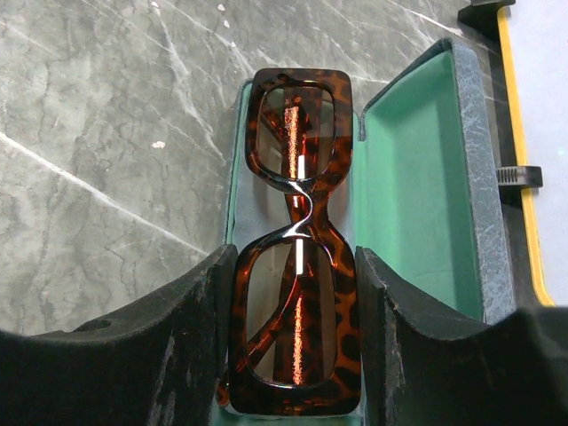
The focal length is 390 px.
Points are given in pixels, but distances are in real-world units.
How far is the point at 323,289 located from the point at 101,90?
0.133 m

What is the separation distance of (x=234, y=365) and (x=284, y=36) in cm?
18.4

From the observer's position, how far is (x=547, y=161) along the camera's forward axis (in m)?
0.229

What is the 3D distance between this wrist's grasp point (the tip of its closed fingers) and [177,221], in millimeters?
59

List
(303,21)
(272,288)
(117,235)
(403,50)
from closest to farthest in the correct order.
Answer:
(272,288), (117,235), (303,21), (403,50)

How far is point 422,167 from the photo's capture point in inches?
6.61

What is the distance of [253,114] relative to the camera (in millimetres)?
167

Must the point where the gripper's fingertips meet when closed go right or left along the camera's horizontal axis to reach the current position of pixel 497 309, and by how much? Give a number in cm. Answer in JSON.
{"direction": "right", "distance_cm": 6.2}

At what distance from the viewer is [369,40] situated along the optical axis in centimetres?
25.4

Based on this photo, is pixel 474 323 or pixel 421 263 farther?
pixel 421 263

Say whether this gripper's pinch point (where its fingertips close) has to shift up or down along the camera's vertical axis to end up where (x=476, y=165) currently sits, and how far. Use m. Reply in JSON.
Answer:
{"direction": "up", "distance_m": 0.035}

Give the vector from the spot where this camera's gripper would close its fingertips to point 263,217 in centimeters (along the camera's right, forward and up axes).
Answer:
(-1.4, 0.3, 1.6)

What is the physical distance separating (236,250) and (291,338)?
0.122 feet

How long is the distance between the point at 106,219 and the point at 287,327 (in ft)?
0.288

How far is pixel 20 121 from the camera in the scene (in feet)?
0.534

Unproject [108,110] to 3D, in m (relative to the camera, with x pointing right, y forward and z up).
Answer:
(-0.078, 0.177, 0.046)

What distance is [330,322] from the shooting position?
0.133 m

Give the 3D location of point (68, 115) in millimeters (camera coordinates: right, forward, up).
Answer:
(-91, 170, 41)

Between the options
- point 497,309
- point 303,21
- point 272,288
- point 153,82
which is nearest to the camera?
point 497,309

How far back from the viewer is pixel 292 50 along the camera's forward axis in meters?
0.226

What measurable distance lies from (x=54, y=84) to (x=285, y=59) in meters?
0.117

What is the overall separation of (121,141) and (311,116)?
0.085m

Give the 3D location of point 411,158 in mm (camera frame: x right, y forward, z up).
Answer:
(60, 176, 26)

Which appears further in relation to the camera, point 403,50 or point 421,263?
point 403,50

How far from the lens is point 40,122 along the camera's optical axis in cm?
16.5

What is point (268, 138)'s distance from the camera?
0.163 metres
